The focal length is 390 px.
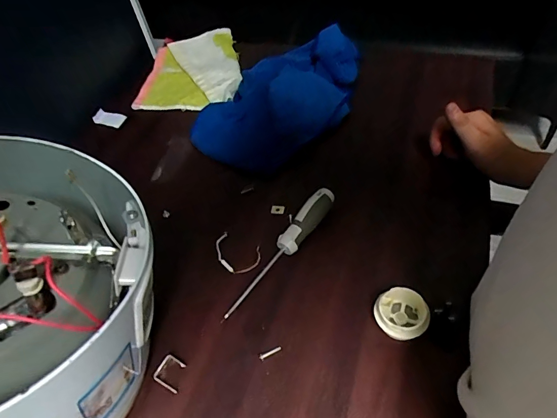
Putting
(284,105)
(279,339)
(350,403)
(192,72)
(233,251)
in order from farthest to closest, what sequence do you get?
(192,72) > (284,105) > (233,251) > (279,339) > (350,403)

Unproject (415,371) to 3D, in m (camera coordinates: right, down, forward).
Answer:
(0.115, 0.136, 0.326)

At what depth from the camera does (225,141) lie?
21.69 inches

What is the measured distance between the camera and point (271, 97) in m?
0.569

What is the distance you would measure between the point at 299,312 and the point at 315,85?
1.218 ft

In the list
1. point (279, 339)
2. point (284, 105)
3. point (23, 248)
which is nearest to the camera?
point (23, 248)

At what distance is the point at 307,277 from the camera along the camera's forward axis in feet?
1.326

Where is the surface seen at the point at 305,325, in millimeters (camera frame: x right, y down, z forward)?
(25, 111, 372)

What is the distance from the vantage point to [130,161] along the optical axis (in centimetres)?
61.1

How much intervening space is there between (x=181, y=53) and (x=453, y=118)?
50.2 cm

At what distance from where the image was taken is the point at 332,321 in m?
0.371

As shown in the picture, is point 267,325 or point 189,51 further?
point 189,51

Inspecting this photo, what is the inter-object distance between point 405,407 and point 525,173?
0.970 feet

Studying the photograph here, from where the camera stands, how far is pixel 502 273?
271 mm

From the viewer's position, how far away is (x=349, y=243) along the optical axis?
1.411ft

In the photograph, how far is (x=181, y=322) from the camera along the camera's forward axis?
1.243ft

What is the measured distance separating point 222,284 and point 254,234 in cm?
7.0

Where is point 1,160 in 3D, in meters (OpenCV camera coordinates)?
(-0.212, -0.037, 0.298)

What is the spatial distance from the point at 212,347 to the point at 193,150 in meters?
0.295

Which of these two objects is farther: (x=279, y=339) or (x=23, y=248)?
(x=279, y=339)

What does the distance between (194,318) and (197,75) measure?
1.498 ft

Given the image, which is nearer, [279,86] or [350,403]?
[350,403]

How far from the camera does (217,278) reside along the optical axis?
41.1cm
